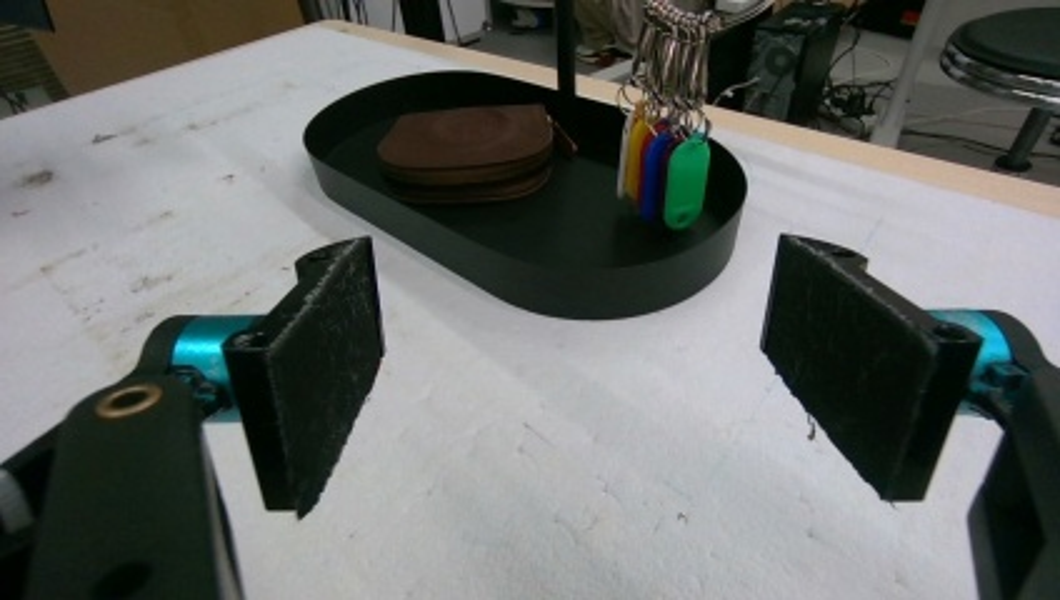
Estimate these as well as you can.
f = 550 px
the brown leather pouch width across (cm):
10.4
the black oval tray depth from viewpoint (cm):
28.7
